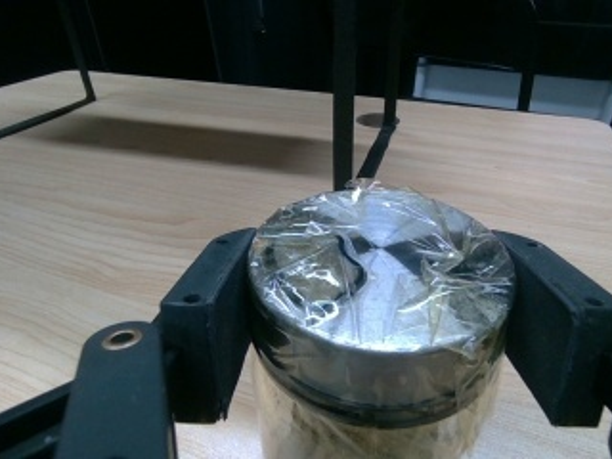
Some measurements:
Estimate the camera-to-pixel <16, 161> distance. ~309 mm
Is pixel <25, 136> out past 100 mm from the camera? Yes
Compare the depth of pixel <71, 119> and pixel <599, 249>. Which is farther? Pixel <71, 119>
